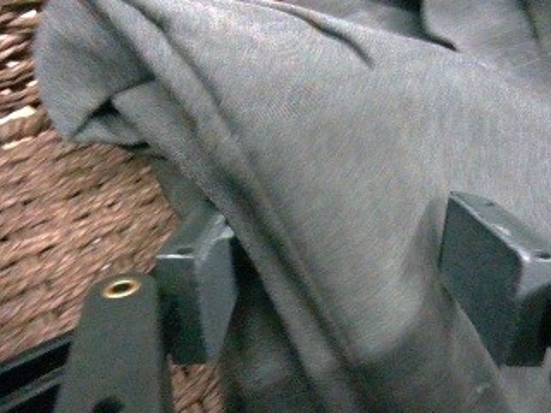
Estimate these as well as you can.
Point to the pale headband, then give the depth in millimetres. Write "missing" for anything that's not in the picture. missing
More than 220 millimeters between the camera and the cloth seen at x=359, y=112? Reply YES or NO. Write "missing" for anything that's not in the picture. NO
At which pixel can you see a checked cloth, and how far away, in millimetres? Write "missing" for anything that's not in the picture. missing
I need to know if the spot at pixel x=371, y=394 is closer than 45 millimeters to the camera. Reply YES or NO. NO
